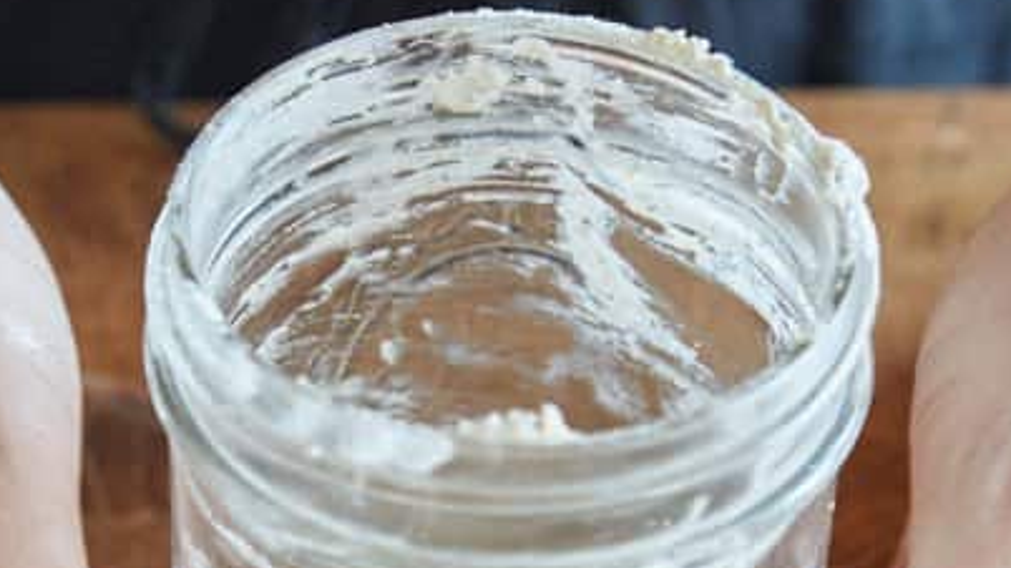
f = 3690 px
Relative to the camera, the mason jar rim sits at a depth of 42.9 centimetres.
The actual length of the mason jar rim is close to 8.7 centimetres.
